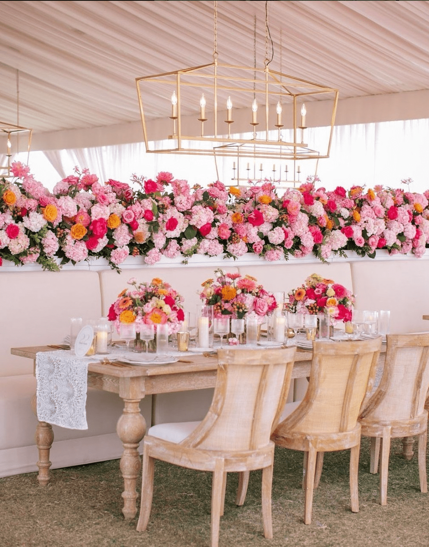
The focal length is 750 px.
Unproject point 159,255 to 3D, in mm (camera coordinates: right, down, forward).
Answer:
(-390, -129, 5297)

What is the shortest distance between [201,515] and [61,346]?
3.75ft

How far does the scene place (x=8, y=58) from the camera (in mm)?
10297

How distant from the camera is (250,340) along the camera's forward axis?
392 cm

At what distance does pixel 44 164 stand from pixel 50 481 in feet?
38.7

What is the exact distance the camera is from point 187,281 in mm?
5340

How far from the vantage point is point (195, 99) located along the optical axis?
1071 cm

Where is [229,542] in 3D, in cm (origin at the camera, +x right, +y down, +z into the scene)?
(6, 111, 311)

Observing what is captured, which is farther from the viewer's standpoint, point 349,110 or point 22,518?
point 349,110

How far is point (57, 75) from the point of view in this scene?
10.7 meters

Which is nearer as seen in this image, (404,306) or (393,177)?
(404,306)

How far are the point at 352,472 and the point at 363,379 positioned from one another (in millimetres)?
436

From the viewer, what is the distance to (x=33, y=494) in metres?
3.70

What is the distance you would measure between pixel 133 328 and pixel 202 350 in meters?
0.39

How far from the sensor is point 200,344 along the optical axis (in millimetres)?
3846

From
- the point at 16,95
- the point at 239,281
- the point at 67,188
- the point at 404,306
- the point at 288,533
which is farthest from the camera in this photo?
the point at 16,95

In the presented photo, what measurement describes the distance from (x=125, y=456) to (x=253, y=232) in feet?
8.99

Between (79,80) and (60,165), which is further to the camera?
(60,165)

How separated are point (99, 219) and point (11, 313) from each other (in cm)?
83

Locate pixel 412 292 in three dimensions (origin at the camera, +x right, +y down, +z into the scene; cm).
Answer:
(180, 18, 682)

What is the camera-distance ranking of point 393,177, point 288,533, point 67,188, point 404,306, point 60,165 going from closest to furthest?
point 288,533
point 67,188
point 404,306
point 393,177
point 60,165

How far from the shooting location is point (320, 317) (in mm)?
4184

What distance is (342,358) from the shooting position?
324cm
